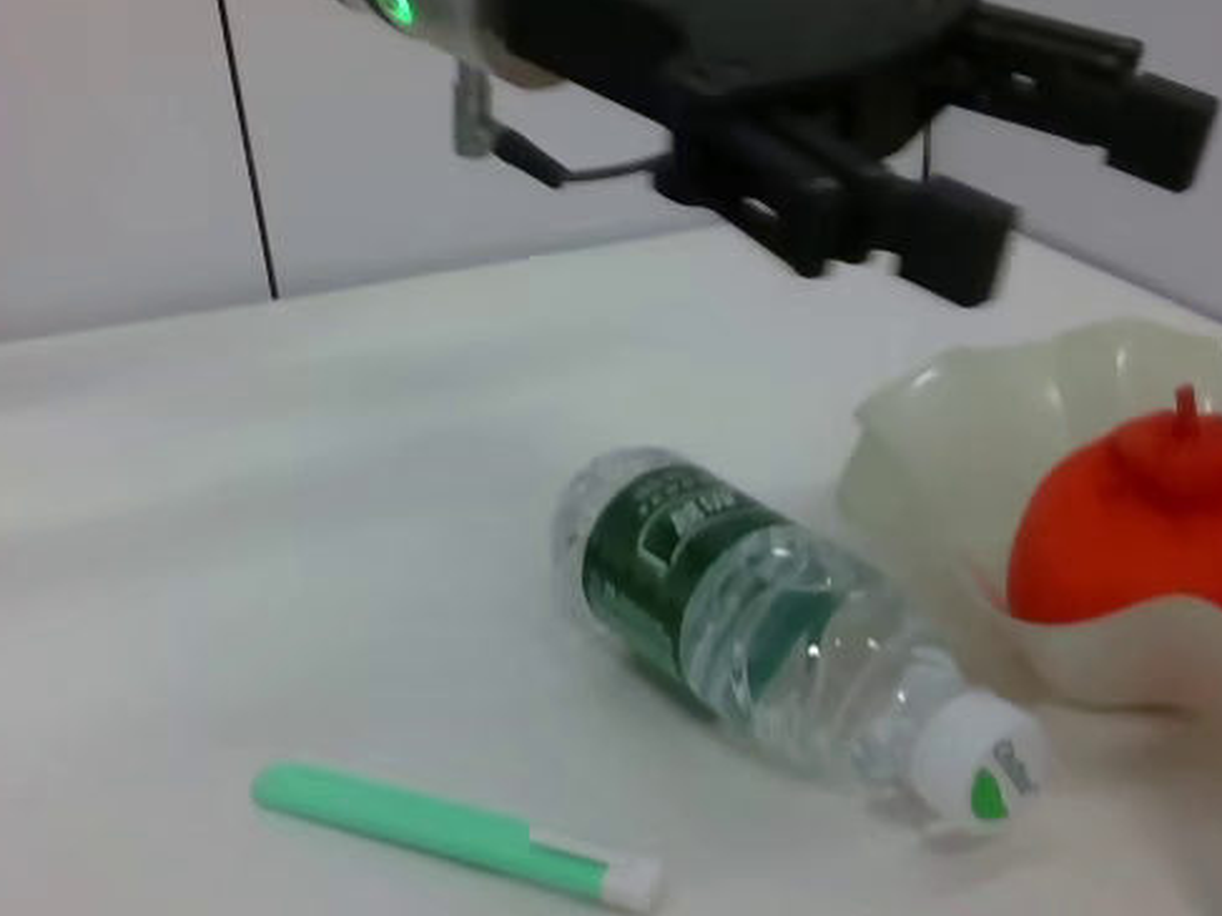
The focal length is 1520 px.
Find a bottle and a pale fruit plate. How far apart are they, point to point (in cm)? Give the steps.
Bottle: pixel (766, 613), depth ~ 41.0 cm
Pale fruit plate: pixel (947, 455), depth ~ 51.4 cm
Difference across the image ~ 9.0 cm
Depth difference = 51.4 - 41.0 = 10.4 cm
Straight-line distance = sqrt(difference across the image**2 + depth difference**2) = sqrt(9.0**2 + 10.4**2) = 13.8 cm
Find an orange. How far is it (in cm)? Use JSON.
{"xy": [1160, 548], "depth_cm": 43.1}
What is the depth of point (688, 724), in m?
0.452
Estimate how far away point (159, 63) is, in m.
0.784
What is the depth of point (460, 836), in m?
0.399
